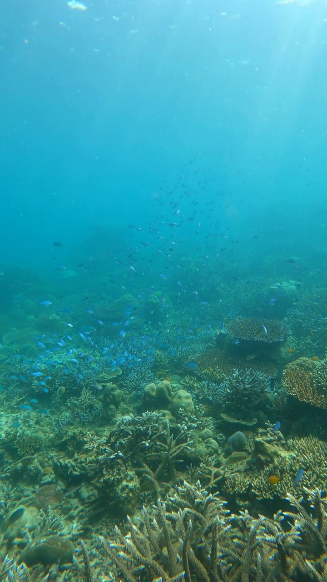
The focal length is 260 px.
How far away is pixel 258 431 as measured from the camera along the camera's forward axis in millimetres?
5102

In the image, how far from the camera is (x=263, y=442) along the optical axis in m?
4.26

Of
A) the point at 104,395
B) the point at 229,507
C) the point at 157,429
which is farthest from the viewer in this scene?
the point at 104,395

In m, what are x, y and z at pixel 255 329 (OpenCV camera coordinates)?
(3.19, 1.34, 9.07)

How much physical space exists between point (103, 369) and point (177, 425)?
520 cm

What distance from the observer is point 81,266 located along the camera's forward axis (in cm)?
1462

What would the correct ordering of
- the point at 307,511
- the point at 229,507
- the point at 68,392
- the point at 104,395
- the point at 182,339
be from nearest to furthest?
the point at 307,511
the point at 229,507
the point at 104,395
the point at 68,392
the point at 182,339

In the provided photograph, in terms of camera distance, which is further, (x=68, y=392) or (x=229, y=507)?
(x=68, y=392)

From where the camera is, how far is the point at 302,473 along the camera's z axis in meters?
3.47

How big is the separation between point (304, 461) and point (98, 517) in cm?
345

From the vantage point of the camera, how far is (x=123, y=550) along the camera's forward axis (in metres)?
2.92

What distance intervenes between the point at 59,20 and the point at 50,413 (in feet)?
110

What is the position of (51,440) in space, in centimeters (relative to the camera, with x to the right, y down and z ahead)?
(-289, 385, 669)

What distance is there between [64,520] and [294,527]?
376 cm

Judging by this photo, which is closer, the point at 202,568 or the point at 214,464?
the point at 202,568

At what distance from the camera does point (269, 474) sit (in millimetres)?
3859

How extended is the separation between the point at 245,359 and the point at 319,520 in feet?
19.6

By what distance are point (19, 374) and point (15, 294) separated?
52.4 ft

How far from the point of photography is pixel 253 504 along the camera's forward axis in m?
3.73

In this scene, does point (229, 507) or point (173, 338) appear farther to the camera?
point (173, 338)

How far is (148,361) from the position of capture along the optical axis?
1005 centimetres

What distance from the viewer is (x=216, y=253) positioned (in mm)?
32281

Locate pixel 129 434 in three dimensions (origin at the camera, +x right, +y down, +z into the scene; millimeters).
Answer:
(-673, 2848, 5176)
